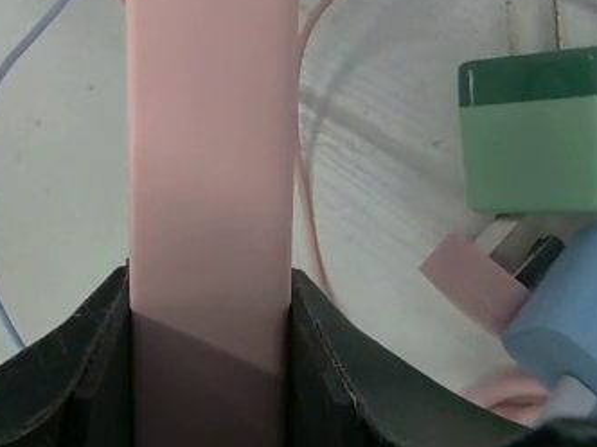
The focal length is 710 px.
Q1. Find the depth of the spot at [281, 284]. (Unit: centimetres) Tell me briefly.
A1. The spot at [281, 284] appears at a camera distance of 11.7 cm.

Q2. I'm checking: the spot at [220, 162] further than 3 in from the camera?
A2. Yes.

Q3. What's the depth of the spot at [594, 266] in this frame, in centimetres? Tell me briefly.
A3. Along the camera's viewing axis, the spot at [594, 266] is 19.7 cm out.

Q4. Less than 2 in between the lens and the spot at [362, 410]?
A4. No.

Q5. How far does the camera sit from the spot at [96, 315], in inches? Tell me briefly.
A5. The camera sees the spot at [96, 315] at a depth of 4.4 in.

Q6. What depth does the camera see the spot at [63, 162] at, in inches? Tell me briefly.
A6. In camera coordinates, the spot at [63, 162] has a depth of 12.3 in.

